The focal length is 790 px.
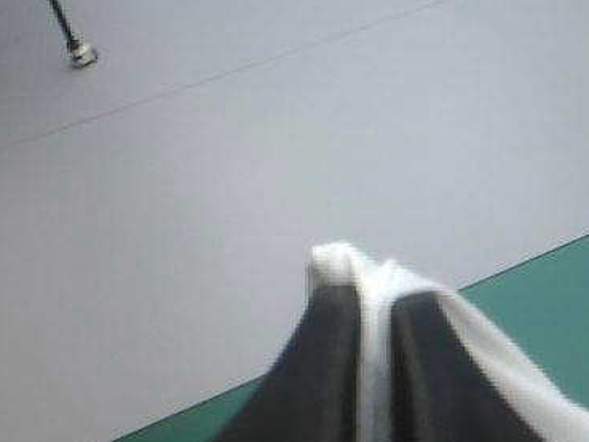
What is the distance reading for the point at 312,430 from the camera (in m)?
0.081

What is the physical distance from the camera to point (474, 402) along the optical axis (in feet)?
0.283

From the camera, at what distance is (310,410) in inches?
3.34

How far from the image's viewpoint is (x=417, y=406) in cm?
8.6

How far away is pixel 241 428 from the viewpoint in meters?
0.087

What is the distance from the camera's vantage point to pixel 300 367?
0.313 feet

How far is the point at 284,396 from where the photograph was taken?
90mm

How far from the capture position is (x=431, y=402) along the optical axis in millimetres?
85

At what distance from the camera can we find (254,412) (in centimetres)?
9.0
